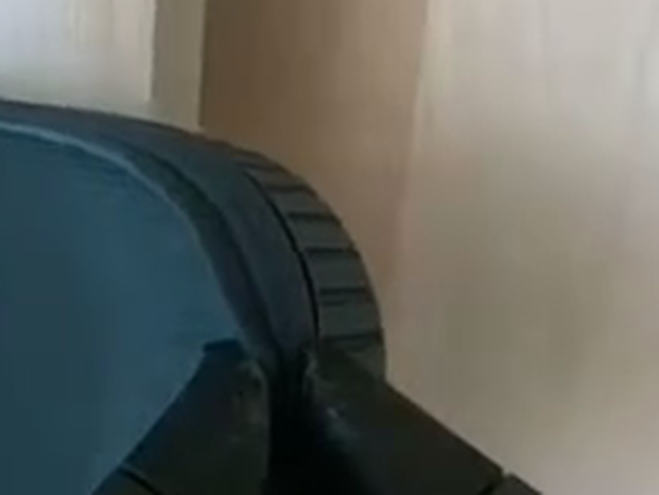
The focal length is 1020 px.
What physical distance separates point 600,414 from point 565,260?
2.3cm

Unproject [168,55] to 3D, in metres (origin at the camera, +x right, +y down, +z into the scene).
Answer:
(-0.023, -0.027, 0.143)

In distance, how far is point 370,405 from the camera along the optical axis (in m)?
0.091

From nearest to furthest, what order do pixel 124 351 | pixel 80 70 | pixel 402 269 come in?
pixel 124 351 → pixel 80 70 → pixel 402 269

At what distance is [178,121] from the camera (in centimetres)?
14.6

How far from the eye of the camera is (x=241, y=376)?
0.096 m

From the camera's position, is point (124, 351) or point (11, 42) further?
point (11, 42)

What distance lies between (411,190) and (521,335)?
1.12 inches

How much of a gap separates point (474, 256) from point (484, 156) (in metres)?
0.016

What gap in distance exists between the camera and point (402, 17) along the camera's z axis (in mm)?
168

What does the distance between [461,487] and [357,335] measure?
41mm

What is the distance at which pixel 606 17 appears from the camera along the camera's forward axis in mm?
151

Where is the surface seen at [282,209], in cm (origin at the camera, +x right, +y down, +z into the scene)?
(-0.6, -0.4, 11.4)

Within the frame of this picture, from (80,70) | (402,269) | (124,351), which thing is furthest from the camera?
(402,269)

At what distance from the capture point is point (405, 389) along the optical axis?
6.72 inches

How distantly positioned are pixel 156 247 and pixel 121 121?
16 mm

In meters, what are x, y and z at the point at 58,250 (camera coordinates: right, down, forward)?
(-0.036, 0.000, 0.133)

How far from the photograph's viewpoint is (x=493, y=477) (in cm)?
7.8

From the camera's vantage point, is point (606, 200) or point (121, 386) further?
point (606, 200)

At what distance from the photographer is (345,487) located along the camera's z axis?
79 millimetres

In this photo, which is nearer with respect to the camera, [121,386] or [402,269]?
[121,386]

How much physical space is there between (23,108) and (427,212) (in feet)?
0.226

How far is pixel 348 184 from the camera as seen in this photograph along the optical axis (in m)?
0.175
